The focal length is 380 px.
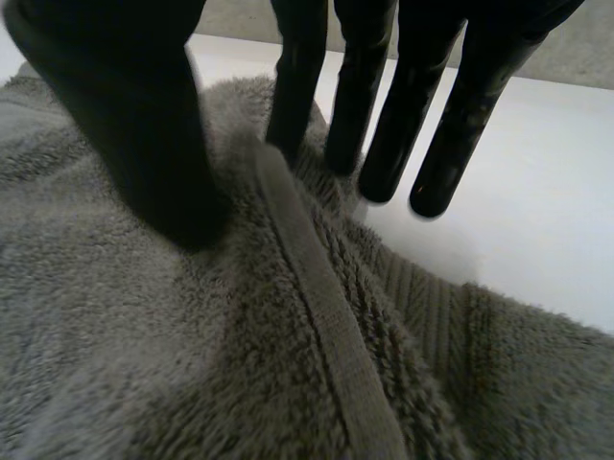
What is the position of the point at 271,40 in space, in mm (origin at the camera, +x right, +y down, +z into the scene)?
(-59, -336, 678)

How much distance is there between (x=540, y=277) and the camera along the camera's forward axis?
0.326 m

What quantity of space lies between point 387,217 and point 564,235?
16.7cm

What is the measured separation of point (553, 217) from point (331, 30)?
46.2cm

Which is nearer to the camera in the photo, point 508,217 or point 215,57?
point 508,217

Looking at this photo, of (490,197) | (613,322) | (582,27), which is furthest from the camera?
(582,27)

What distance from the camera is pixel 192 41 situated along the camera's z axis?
2.200ft

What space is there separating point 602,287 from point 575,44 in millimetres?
417

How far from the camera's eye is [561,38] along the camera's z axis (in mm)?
546

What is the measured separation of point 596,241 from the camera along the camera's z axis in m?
0.350

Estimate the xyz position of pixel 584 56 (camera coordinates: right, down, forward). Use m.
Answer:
(0.412, -0.251, 0.549)

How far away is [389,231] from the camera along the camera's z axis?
361 mm

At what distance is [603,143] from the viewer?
450mm

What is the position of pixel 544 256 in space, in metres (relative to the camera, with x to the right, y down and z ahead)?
(0.218, 0.027, 0.340)

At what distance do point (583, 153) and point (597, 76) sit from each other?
213 millimetres

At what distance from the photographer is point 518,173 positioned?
414mm

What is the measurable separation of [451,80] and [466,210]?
0.290m

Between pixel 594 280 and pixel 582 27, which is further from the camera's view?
pixel 582 27

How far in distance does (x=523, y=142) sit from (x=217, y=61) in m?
0.455

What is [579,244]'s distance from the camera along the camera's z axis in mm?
348

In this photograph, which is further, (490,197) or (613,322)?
(490,197)

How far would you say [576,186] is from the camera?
0.398 m

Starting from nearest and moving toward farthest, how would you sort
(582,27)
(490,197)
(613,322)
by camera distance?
(613,322), (490,197), (582,27)
